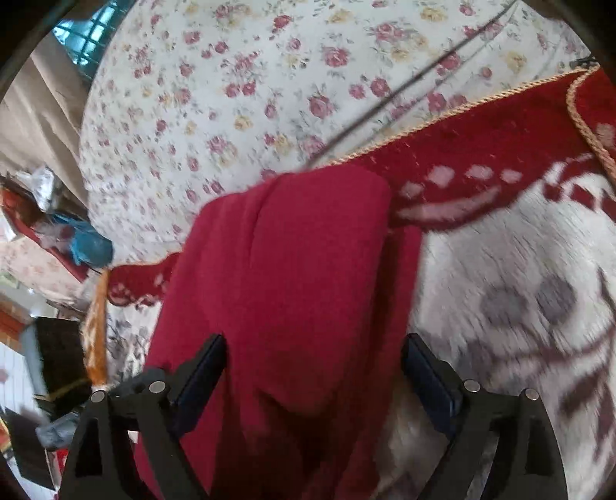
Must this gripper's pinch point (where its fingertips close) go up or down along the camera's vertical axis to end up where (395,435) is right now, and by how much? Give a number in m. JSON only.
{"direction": "down", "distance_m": 0.041}

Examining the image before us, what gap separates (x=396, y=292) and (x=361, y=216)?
0.143ft

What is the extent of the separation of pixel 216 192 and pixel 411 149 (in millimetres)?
278

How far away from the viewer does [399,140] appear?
0.198 metres

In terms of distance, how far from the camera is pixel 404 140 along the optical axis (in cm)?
19.5

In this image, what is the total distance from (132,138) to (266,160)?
343 millimetres

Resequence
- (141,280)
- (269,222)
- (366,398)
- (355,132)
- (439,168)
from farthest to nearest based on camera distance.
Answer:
(141,280), (355,132), (439,168), (269,222), (366,398)

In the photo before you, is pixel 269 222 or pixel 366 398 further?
pixel 269 222

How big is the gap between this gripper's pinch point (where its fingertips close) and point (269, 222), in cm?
7.0

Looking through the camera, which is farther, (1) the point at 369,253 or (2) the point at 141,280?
(2) the point at 141,280

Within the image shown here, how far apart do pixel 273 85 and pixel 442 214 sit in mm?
229

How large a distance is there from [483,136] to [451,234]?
0.114m

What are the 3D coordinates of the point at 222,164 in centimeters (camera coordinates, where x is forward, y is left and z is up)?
(29.4, 12.3, 15.3)

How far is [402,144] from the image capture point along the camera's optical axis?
196 mm

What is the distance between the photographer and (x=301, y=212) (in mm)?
130

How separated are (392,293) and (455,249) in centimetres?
4.7

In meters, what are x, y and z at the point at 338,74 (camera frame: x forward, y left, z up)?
(0.177, -0.029, 0.201)

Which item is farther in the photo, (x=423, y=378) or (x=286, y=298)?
(x=286, y=298)

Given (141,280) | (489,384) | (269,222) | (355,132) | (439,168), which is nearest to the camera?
(489,384)

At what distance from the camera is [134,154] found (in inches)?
14.10

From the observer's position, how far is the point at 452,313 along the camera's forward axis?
10.2 centimetres

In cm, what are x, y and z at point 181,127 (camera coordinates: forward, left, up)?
(27.8, 19.9, 22.7)

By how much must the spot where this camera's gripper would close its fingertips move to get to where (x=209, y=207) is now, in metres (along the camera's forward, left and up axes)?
(0.077, 0.097, 0.099)

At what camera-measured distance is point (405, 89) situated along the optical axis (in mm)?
164

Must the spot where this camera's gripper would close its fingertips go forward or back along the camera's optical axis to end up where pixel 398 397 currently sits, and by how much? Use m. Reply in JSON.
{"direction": "back", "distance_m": 0.031}

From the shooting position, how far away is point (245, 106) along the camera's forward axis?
232 millimetres

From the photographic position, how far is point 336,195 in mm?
128
